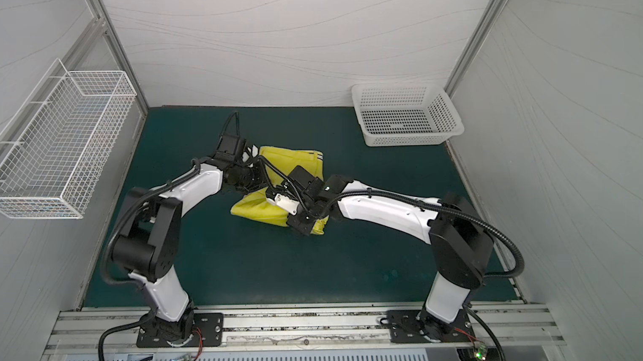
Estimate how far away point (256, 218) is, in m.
0.85
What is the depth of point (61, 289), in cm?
77.9
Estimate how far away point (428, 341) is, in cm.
73.2
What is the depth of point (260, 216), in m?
0.84
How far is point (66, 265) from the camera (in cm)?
80.2
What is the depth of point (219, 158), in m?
0.76
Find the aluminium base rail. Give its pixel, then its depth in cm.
(247, 327), 76.5 cm
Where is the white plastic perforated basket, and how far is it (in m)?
(416, 114), 1.220 m
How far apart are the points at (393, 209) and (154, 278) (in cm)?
40.2
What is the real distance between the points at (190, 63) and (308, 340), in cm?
92.6
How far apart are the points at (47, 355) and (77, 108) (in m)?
0.59
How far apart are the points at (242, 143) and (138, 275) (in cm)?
37.6
